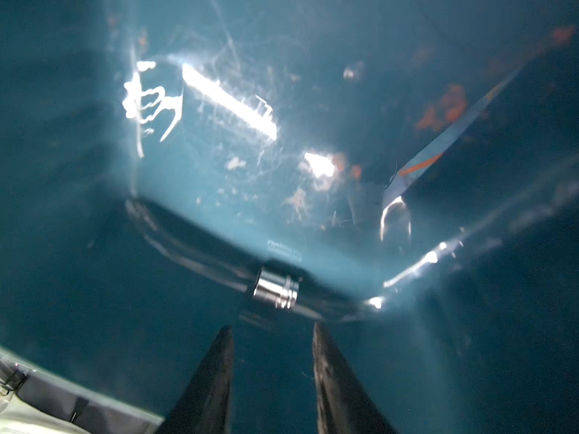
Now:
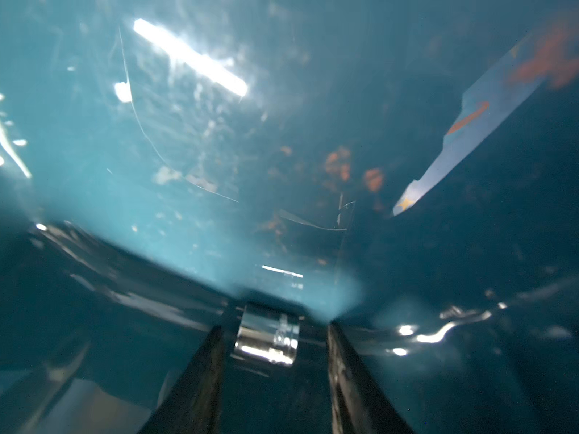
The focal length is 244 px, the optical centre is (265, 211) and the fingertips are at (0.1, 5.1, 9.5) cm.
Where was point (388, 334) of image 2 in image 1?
[360, 304]
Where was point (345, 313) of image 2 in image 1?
[331, 278]
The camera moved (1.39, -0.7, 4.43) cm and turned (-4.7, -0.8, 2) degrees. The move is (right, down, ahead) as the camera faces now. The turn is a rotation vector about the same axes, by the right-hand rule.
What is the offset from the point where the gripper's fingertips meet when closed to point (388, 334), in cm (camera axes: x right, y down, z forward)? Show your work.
Same point in image 1: (360, 304)
Lens distortion: small
Corrected for the turn = (360, 304) rotated by (4.7, 0.8, -2) degrees = (364, 279)
Disparity in y = 279 - 334 = -55 px
Pixels from centre = 279 - 211 = 68 px
Depth = (focal length * move down - pixels from centre * move ahead) / disparity = (244 * (-0.7) - 68 * 4.43) / (-55) = (-170.8 - 301.24) / (-55) = -472.04 / (-55) = 8.6 cm
Right of the camera ≈ 4.3 cm
Down from the camera ≈ 4.0 cm
Offset = (right, down, depth) - fingertips = (4.3, 4.0, 8.6) - (0.1, 5.1, 9.5) = (4.2, -1.1, -0.9) cm
Would the fingertips close on that exact spot? maybe
